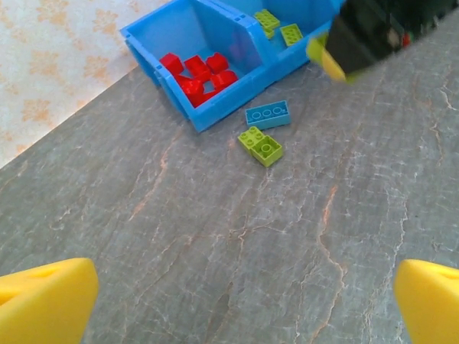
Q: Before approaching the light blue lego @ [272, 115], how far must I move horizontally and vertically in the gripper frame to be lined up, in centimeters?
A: Go 4.1 centimeters to the right and 6.4 centimeters down.
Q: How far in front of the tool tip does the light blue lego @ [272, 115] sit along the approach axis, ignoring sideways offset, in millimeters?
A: About 375 millimeters.
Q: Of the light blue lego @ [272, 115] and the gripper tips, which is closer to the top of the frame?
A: The light blue lego @ [272, 115] is closer to the top edge than the gripper tips.
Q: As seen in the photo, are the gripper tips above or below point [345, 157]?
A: In the photo, the gripper tips are below point [345, 157].
